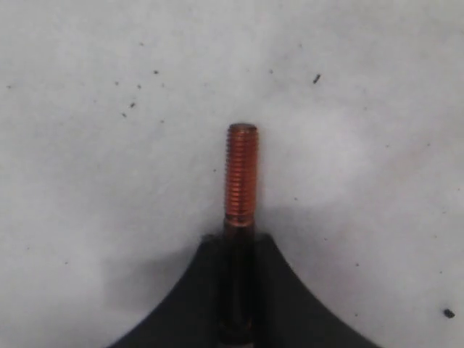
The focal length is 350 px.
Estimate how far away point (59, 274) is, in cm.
12.9
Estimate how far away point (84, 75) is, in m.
0.10
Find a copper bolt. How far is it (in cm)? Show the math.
Location: (242, 135)
Edge pixels: (239, 226), (243, 123)
Span in the image = √((243 - 239)² + (226 - 123)²) = 103 px
Real span ≈ 3.1 cm
Distance from the camera = focal length · real span / span in the image = 350 · 3.1 / 103 = 10.5 cm
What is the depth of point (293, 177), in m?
0.12
